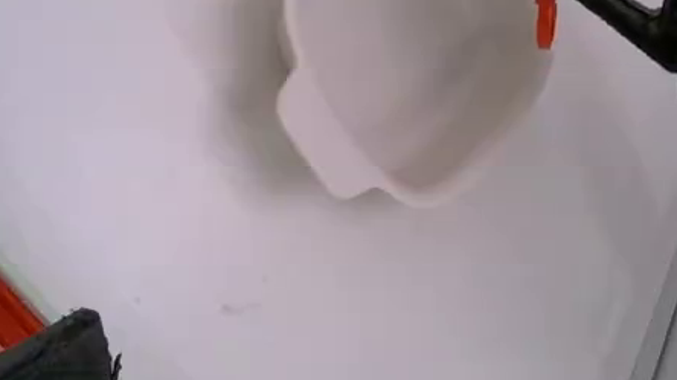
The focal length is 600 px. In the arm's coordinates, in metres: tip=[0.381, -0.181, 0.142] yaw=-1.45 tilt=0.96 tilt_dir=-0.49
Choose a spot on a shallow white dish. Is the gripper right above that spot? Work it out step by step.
Shallow white dish: pixel (417, 57)
Going straight down, the gripper lands at: (109, 314)
Error right in the image ≈ 0.154 m
Error up in the image ≈ 0.143 m
Image right, in the arm's axes = (cos(yaw), sin(yaw)) = (cos(-1.45), sin(-1.45)) = (0.121, -0.993)
Image up, in the arm's axes = (-sin(yaw), cos(yaw)) = (0.993, 0.121)
Move = error right · image right + error up · image up = 0.154 · (0.121, -0.993) + 0.143 · (0.993, 0.121) = (0.161, -0.136) m
Goal = tip + move = (0.381, -0.181) + (0.161, -0.136) = (0.542, -0.317) m
Distance to move = √(0.161² + (-0.136)²) = 0.211 m
Lined up (within 0.02 m)? 0.211 ≥ 0.02, so no
